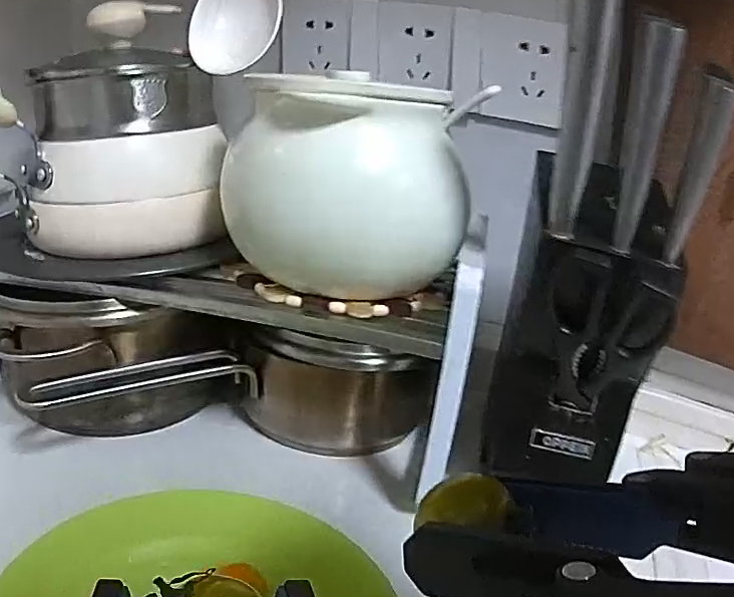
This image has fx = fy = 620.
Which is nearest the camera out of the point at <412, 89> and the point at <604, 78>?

The point at <604, 78>.

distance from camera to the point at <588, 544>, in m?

0.146 m.

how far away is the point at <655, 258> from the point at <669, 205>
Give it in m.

0.031 m.

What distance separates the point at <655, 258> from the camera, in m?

0.308 m.

